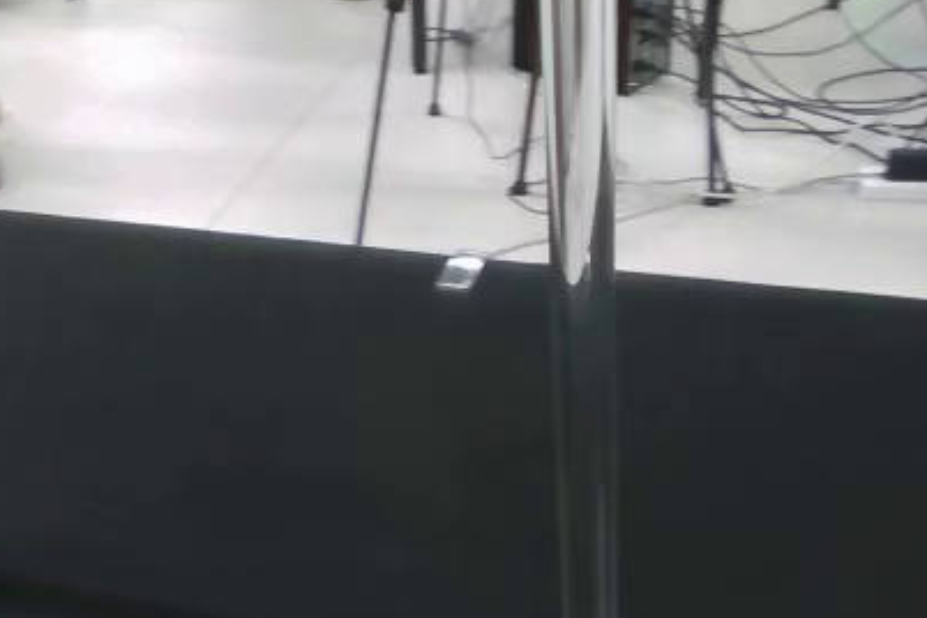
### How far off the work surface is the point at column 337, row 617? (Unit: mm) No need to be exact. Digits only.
0

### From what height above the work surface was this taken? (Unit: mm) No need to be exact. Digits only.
398

